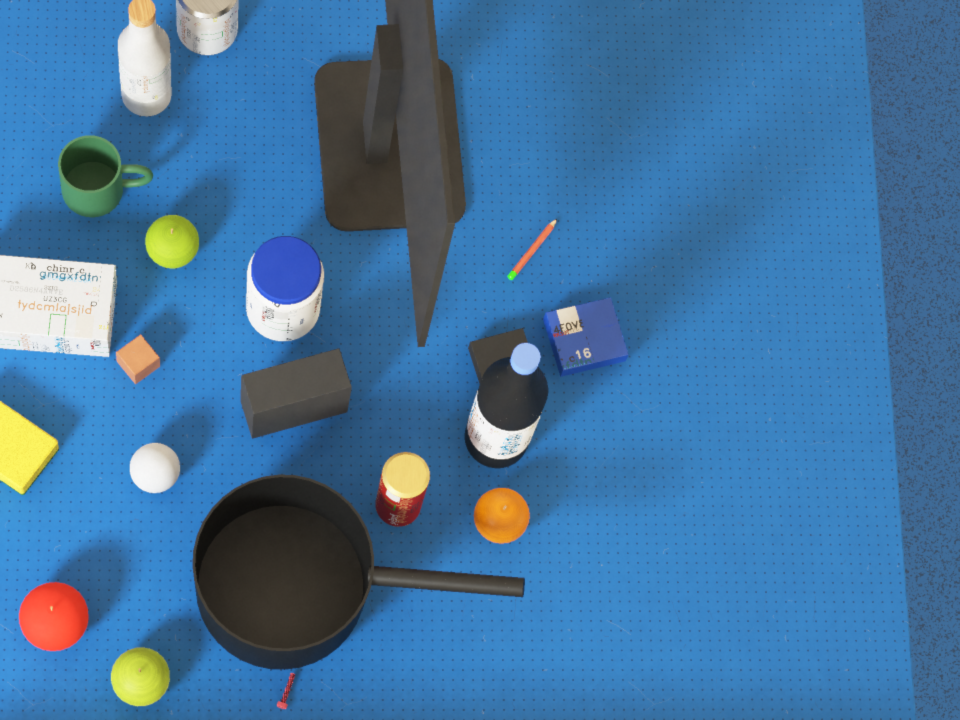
Length of the straight line joining the block at pixel (x=138, y=359) and the bottle at pixel (x=507, y=408) (m)? 0.45
Find the distance between the pencil at pixel (x=531, y=250) and the camera. [m] 3.12
Depth to the jar at pixel (x=284, y=288), please. [m] 2.94
Tell me how far it is between the pencil at pixel (x=531, y=250) and the jar at pixel (x=284, y=288). [m] 0.34
Tell me the distance from the viewpoint to the bottle at pixel (x=507, y=408). [m] 2.85
